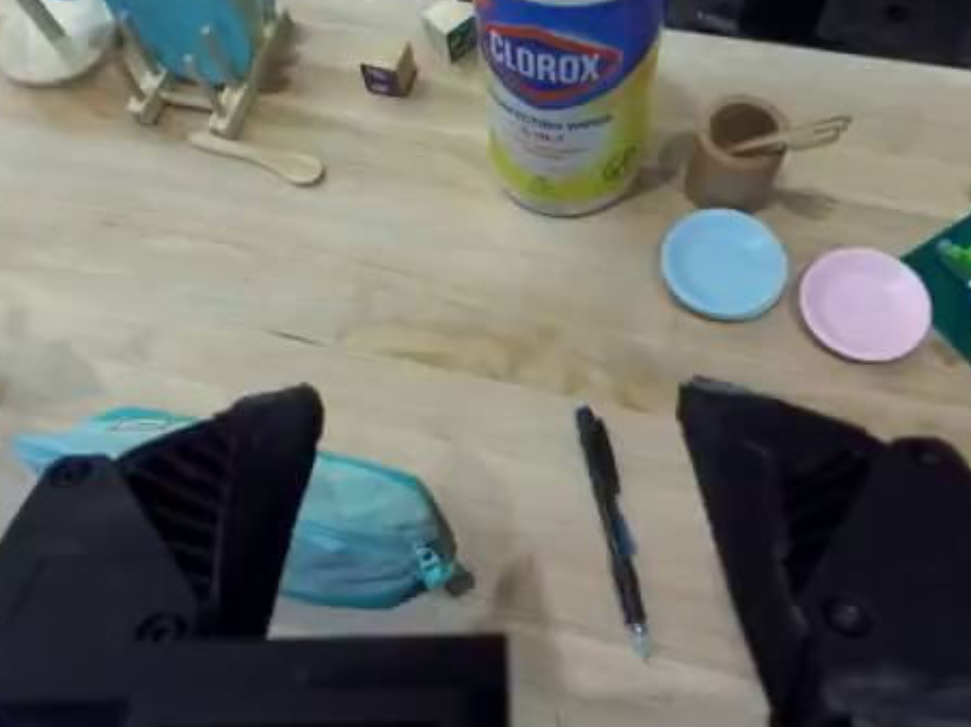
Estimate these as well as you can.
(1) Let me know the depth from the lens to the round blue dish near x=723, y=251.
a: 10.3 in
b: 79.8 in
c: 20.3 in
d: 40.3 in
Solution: c
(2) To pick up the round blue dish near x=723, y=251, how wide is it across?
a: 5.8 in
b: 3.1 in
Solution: b
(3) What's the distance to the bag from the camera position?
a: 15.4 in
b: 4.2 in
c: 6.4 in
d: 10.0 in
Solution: a
